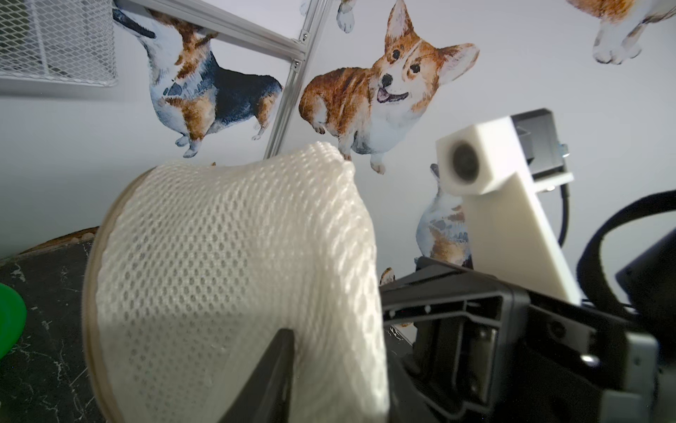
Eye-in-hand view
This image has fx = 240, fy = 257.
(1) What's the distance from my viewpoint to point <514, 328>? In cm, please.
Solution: 11.4 centimeters.
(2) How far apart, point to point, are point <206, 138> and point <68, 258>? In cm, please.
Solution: 33.1 centimeters.
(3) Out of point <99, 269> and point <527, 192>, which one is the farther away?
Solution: Point <527, 192>.
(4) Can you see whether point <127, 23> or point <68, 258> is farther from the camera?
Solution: Point <68, 258>.
